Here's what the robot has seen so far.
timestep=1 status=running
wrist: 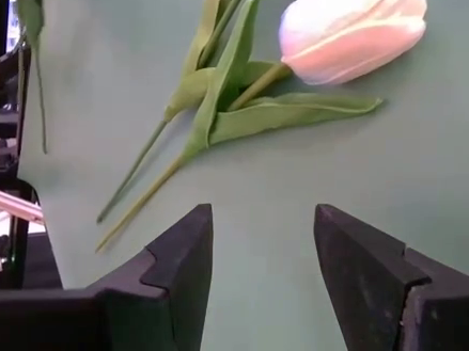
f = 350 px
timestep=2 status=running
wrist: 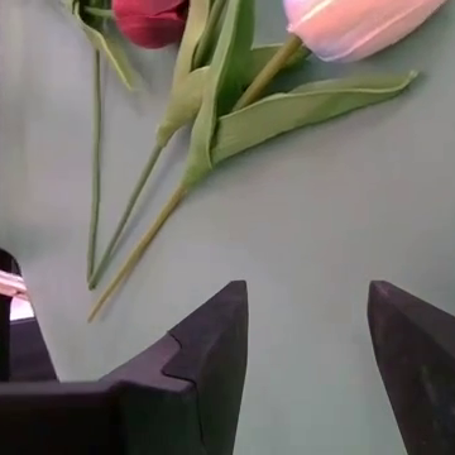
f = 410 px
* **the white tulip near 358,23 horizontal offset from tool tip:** Right by 1.0 cm
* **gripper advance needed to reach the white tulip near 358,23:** 2.3 cm
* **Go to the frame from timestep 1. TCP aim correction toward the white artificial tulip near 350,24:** Right by 2.3 cm / up by 5.7 cm
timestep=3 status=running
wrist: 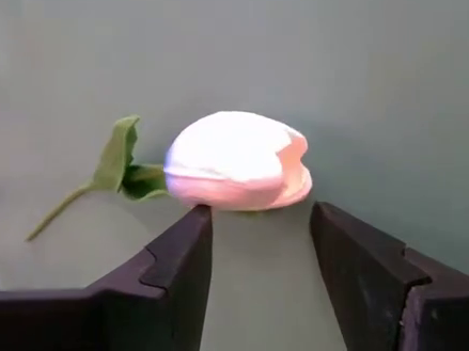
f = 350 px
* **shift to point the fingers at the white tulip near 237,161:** Left by 1.1 cm / up by 2.0 cm
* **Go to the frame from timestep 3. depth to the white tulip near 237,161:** 9.8 cm
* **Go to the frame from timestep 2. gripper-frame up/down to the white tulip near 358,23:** Up by 6.8 cm
